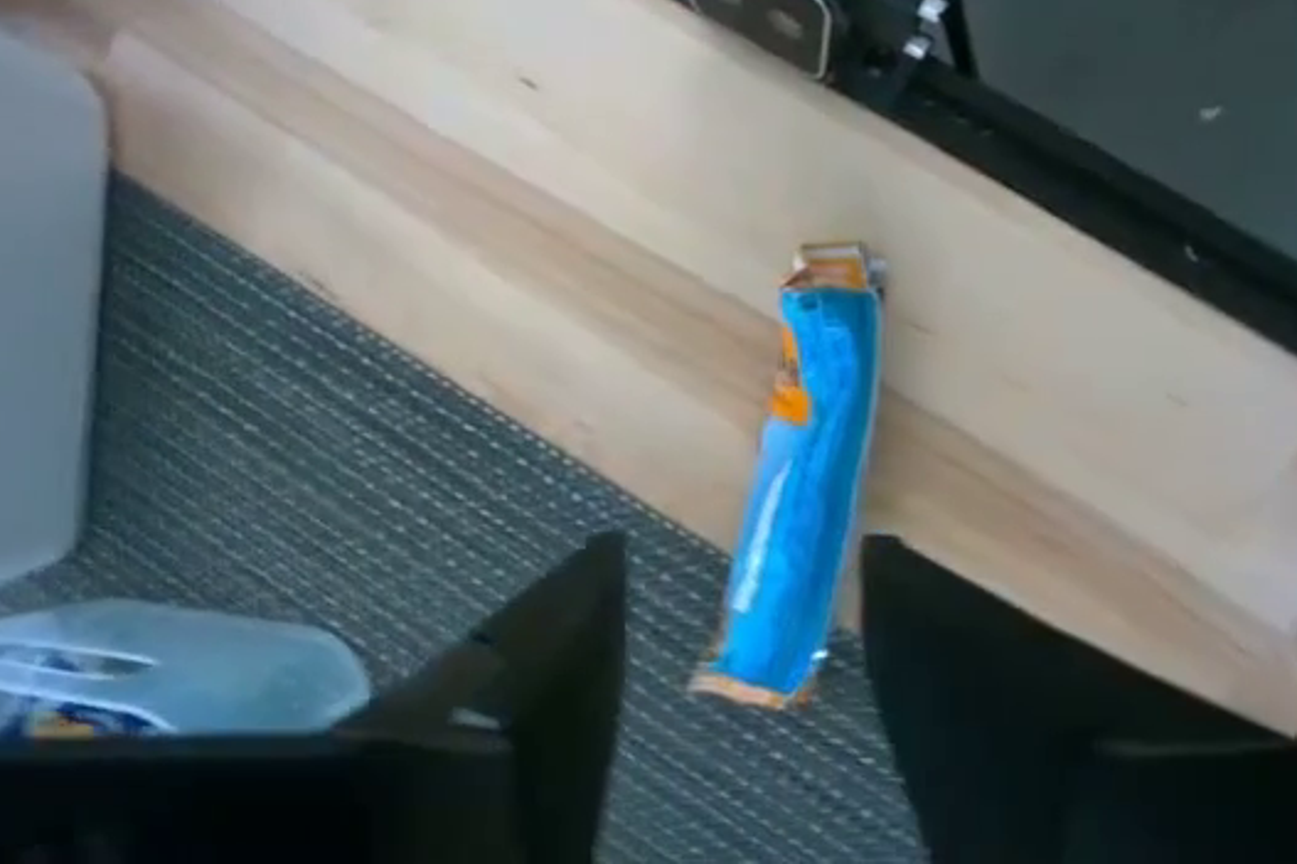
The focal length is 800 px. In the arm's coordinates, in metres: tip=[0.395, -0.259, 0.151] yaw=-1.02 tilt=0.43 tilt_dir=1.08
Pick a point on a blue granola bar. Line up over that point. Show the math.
Blue granola bar: pixel (808, 481)
Going straight down, the gripper lands at: (799, 509)
Error right in the picture ≈ 0.003 m
Error up in the picture ≈ 0.006 m
Picture right, in the arm's axes = (cos(yaw), sin(yaw)) = (cos(-1.02), sin(-1.02)) = (0.523, -0.852)
Picture up, in the arm's axes = (-sin(yaw), cos(yaw)) = (0.852, 0.523)
Move = error right × picture right + error up × picture up = 0.003 × (0.523, -0.852) + 0.006 × (0.852, 0.523) = (0.007, 0.001) m
Goal = tip + move = (0.395, -0.259) + (0.007, 0.001) = (0.402, -0.258) m
Distance to move = √(0.007² + 0.001²) = 0.007 m
Lined up already (within 0.02 m)? 0.007 < 0.02, so yes
